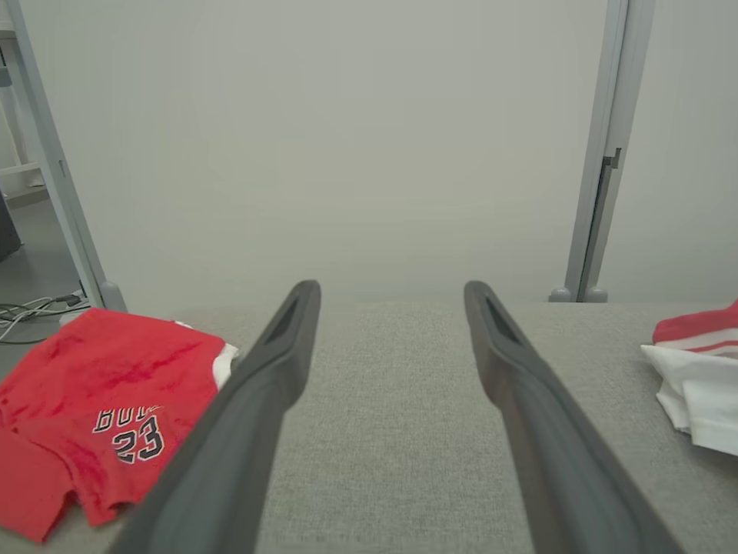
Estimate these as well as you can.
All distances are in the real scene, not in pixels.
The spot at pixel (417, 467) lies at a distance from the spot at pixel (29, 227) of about 267.0 cm.
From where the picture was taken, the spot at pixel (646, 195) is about 60.9 cm away.
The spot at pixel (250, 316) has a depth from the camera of 46.7 cm.
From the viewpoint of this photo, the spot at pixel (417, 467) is 24.3 cm away.
